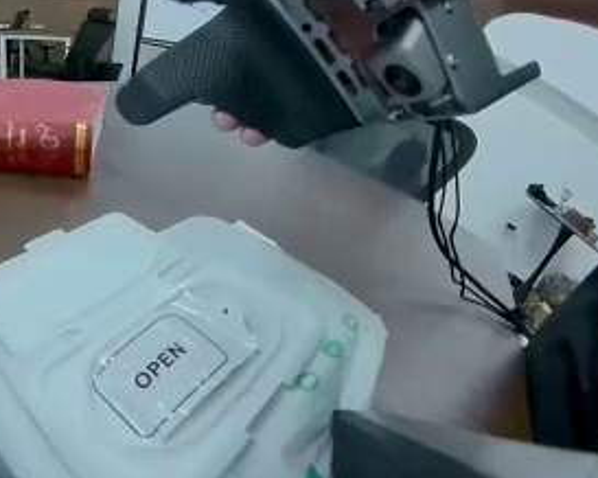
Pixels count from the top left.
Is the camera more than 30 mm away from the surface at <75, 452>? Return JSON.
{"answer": true}
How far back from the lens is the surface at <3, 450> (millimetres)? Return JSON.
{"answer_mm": 53}
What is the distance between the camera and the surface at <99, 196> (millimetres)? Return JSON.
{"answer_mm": 224}
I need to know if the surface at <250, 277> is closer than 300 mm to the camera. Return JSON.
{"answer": true}
